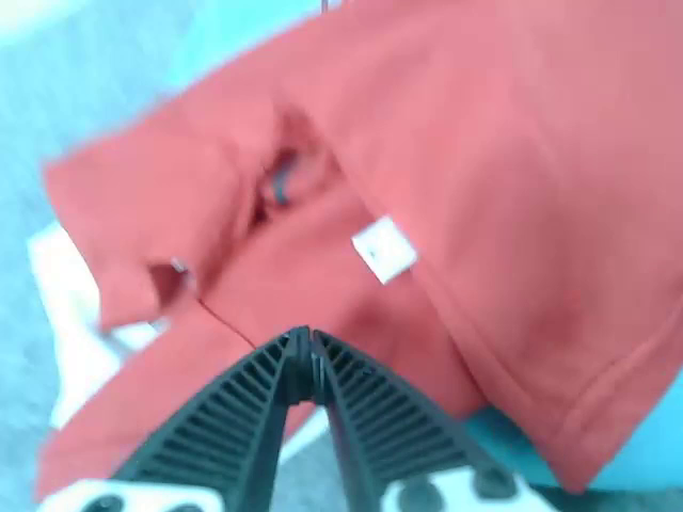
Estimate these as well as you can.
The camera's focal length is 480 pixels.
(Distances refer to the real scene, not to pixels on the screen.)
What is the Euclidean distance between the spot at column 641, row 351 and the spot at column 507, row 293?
approximately 1.6 in
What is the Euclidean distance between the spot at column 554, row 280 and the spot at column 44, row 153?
approximately 12.6 in
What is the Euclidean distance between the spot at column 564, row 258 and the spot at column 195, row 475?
approximately 4.6 in
